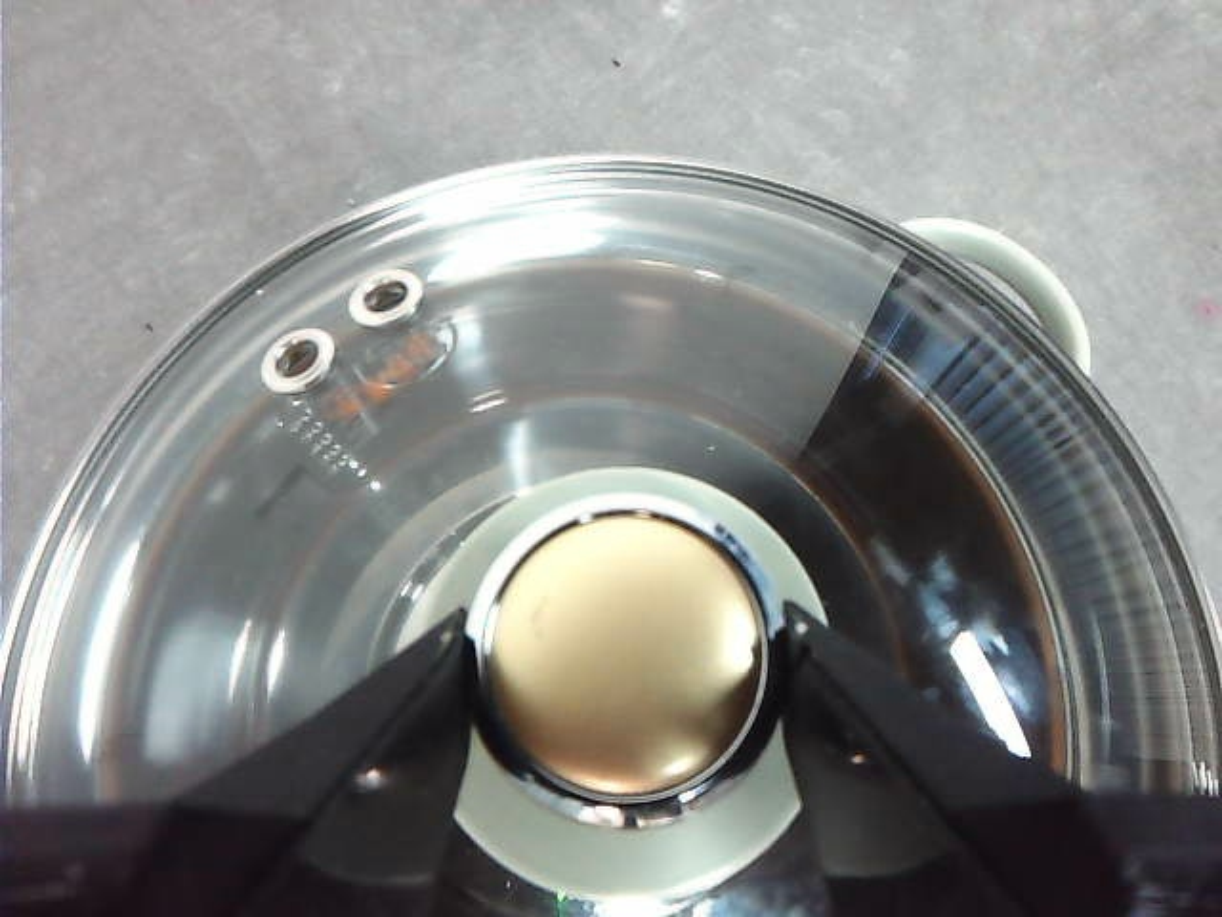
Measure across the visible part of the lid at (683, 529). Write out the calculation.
Real size ≈ 20.4 cm
Edges: (46, 529), (1171, 529)
Apparent size = 1171 − 46 = 1125 px
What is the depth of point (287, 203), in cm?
35.8
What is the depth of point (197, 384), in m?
0.17
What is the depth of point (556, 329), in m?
0.19
